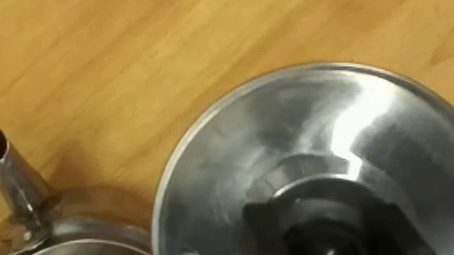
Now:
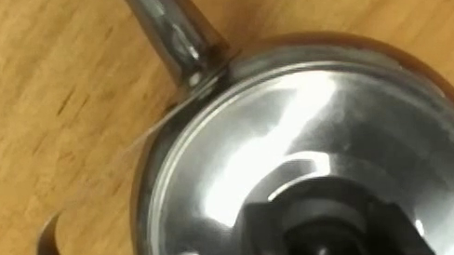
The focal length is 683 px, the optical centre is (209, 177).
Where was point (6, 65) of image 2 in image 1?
out of view
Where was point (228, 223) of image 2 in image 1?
moved
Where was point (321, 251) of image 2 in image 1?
moved
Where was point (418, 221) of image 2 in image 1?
moved
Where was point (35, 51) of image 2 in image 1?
out of view
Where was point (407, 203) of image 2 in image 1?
moved
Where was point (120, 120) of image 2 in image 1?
out of view
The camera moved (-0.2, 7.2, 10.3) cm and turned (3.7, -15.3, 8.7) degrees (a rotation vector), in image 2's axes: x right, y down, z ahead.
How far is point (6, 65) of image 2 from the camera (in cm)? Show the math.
Same point in image 1: out of view, so can't triangulate
Estimated depth ≈ 25.6 cm
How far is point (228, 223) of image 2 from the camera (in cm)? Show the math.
Same point in image 1: it moved, so can't triangulate
Estimated depth ≈ 18.1 cm
